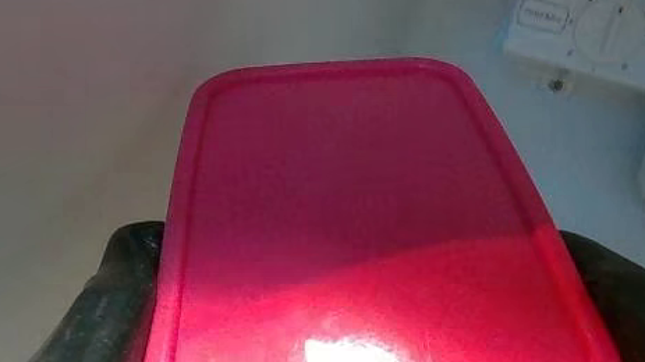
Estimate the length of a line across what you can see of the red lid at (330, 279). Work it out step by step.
Actual span ≈ 5.4 cm
Opposite edges: (159, 290), (572, 264)
Apparent span = √((572 - 159)² + (290 - 264)²) = 414 px
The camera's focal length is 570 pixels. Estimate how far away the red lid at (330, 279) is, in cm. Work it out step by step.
Distance = focal length × actual span / apparent span = 570 × 5.4 / 414 = 7.4 cm
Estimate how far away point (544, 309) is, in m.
0.070
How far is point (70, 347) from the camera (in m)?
0.063
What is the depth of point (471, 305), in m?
0.072
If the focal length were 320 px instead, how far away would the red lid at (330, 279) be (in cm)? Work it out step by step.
Distance = focal length × actual span / apparent span = 320 × 5.4 / 414 = 4.2 cm
